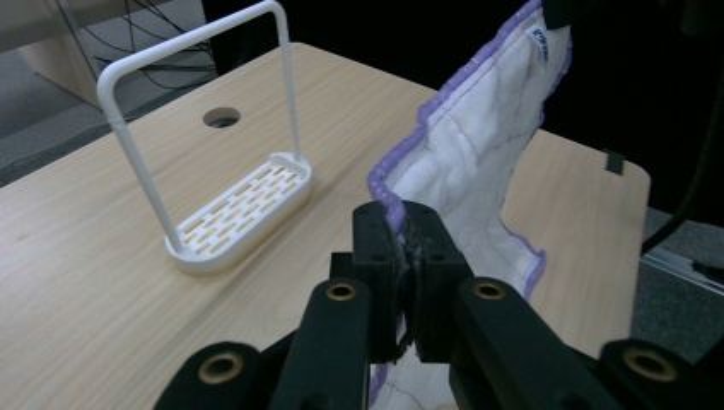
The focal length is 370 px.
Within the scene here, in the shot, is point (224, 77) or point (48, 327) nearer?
point (48, 327)

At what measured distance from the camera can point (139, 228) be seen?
1.198 ft

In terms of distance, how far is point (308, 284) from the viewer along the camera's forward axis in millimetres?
336

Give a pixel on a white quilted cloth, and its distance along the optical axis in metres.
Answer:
(478, 154), 0.166 metres

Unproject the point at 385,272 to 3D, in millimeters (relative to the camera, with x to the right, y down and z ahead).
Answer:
(5, 14, 78)

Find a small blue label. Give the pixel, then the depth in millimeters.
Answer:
(542, 35), 207 millimeters

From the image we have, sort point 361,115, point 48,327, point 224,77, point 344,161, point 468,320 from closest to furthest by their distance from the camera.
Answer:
point 468,320, point 48,327, point 344,161, point 361,115, point 224,77

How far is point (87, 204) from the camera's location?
381mm

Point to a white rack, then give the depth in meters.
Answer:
[234, 200], 0.382 meters

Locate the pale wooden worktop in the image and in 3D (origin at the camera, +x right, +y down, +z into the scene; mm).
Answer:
(93, 257), at (-248, 48, 339)

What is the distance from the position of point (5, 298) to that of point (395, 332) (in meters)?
0.38

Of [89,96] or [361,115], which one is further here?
[89,96]

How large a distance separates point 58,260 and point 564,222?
19.85 inches

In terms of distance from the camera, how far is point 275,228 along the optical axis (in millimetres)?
376

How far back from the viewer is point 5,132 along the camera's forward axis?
139.0cm

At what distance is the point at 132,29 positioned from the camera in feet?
6.23

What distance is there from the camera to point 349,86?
57.2 centimetres

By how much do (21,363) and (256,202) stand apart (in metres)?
0.22

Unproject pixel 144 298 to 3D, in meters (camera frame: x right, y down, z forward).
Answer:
(-0.187, 0.080, 0.316)

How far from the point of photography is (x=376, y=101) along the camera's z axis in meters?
0.55

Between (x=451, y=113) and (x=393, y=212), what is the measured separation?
7.6cm
